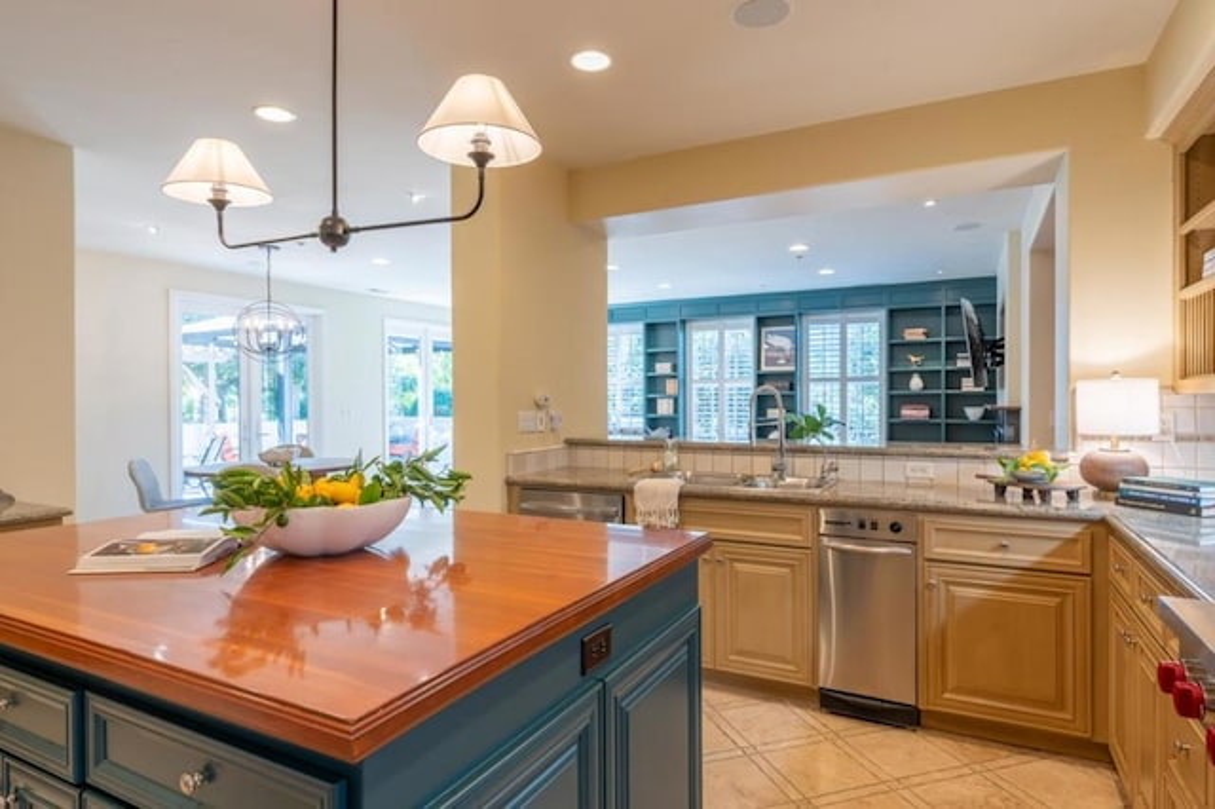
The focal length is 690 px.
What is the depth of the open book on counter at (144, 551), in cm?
149.9
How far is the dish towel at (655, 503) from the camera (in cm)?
313.3
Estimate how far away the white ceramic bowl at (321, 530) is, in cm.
151.2
